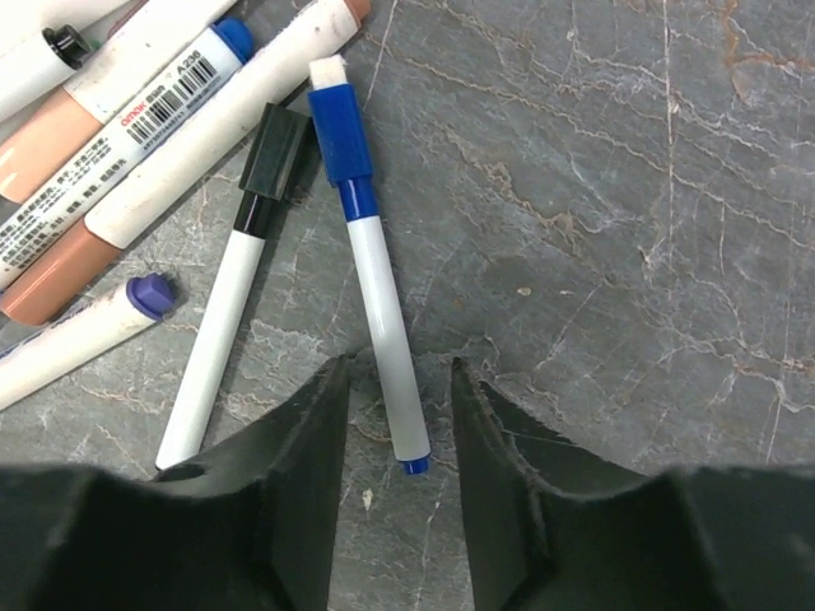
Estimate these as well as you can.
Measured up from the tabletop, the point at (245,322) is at 0 millimeters.
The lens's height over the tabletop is 155 millimeters.
